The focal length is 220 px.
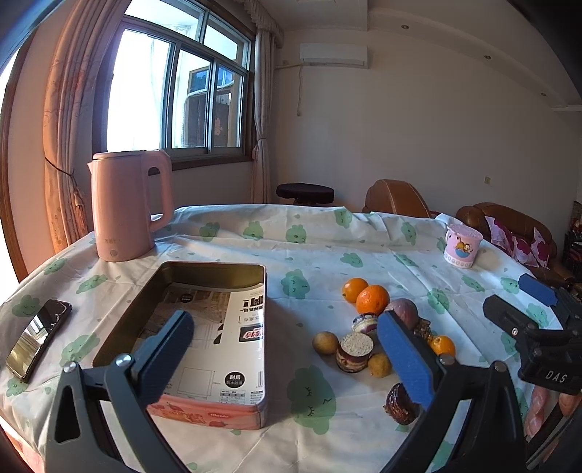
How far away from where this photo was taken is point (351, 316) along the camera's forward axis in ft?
0.89

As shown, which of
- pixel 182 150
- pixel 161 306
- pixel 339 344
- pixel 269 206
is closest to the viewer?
pixel 339 344

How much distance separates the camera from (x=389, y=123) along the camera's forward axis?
2014mm

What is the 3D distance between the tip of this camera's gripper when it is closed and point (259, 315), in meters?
0.14

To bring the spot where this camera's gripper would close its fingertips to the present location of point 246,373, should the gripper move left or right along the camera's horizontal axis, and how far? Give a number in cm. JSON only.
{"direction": "left", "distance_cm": 3.6}

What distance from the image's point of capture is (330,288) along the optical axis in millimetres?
329

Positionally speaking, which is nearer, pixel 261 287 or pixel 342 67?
pixel 261 287

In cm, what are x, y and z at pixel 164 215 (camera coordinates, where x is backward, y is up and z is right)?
(-41.1, 6.9, -25.0)

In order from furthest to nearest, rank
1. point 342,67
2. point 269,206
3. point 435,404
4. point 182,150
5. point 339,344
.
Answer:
point 342,67, point 182,150, point 269,206, point 339,344, point 435,404

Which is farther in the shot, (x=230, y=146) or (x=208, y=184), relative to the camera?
(x=230, y=146)

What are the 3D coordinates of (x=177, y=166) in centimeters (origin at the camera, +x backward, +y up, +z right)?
(-130.7, 55.8, -72.5)

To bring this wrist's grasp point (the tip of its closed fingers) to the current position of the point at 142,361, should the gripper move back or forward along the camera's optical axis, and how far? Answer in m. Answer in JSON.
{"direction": "back", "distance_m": 0.069}

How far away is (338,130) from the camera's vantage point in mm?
2237

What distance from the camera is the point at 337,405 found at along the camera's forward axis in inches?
6.16

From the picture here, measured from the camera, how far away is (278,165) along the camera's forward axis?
2588mm

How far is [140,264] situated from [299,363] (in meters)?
0.33

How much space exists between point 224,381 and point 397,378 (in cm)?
17.1

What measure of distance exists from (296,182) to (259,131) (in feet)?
2.54

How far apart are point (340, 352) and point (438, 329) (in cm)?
16.3

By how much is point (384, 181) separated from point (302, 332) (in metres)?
1.58

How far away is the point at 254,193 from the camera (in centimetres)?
245.6

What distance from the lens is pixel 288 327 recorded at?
0.25 meters

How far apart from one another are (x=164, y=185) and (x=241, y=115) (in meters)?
2.10

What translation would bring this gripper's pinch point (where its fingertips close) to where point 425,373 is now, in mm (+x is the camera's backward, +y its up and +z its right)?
(73, -9, 50)

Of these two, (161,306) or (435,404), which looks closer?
(435,404)

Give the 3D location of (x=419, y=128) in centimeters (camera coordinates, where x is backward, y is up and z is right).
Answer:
(-191.6, 136.8, 154.3)

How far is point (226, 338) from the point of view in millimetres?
225
